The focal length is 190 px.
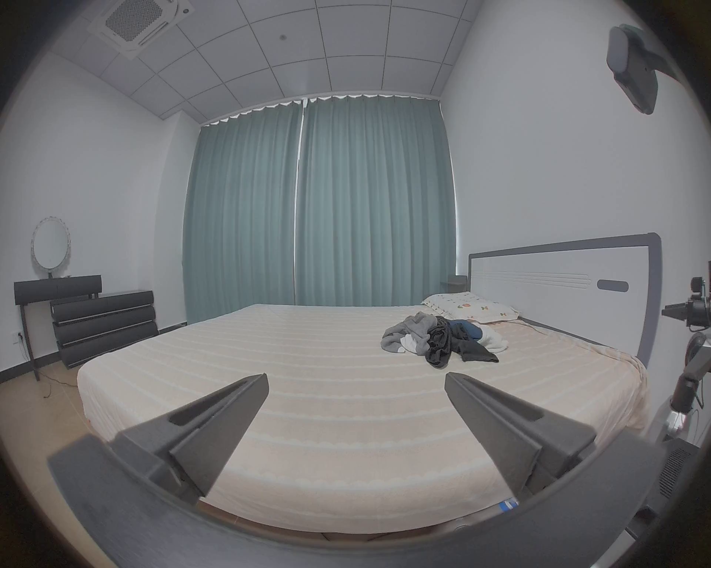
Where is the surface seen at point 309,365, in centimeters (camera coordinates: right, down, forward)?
(-14.7, 27.0, 58.9)

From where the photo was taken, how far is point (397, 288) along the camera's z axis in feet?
6.320

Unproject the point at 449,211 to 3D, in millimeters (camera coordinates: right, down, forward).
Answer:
(1009, -766, 1850)

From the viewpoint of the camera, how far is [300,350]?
0.707 m

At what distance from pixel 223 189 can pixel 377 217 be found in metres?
1.886

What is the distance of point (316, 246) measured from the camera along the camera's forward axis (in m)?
1.911

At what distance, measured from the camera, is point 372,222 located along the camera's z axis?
6.163ft

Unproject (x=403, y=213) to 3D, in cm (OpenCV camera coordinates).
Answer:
(49.6, -71.1, 186.3)

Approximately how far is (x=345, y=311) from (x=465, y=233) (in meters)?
1.354

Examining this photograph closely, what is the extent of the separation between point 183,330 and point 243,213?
155.8cm

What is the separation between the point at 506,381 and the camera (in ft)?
1.364

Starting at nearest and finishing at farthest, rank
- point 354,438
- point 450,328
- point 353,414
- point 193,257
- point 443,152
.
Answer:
point 354,438
point 353,414
point 450,328
point 443,152
point 193,257

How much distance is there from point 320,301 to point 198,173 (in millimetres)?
2396

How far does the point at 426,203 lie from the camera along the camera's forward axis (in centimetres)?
185.9

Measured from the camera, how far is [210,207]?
1922 millimetres

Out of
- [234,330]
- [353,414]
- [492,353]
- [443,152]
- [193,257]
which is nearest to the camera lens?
[353,414]

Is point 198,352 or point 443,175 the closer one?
point 198,352

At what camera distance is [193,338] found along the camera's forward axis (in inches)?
28.16

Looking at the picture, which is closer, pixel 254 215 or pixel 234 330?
pixel 234 330

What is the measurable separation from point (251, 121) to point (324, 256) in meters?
2.082

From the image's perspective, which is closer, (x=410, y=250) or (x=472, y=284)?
(x=472, y=284)

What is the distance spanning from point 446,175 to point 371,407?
7.425 ft

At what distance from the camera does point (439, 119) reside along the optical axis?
5.720ft
